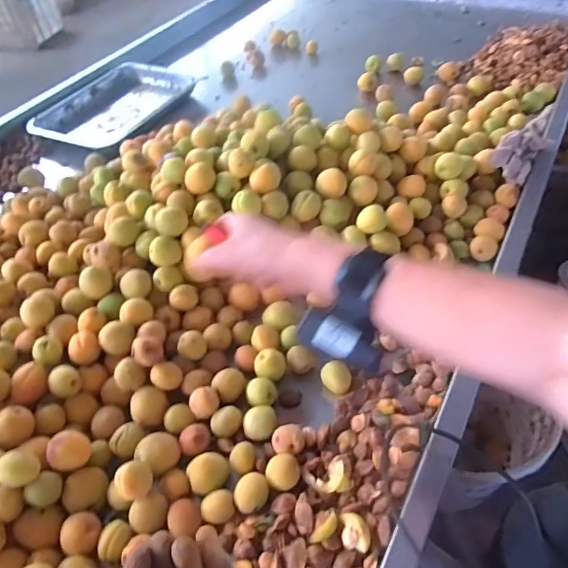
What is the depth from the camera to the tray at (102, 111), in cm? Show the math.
Opposite edges: (26, 129), (197, 80)
Actual size across the view ≈ 41.1 cm
Size in pixels = √((197 - 26)² + (129 - 80)²) = 178 px
Focal length ≈ 470 px
Depth = focal length × actual size / size in pixels = 470 × 41.1 / 178 = 108.5 cm
